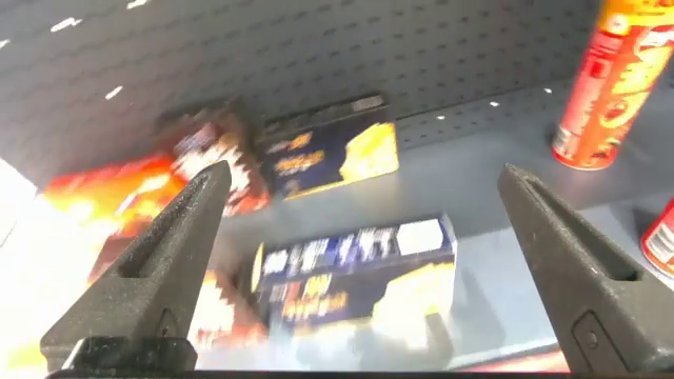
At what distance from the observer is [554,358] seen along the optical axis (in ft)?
0.953
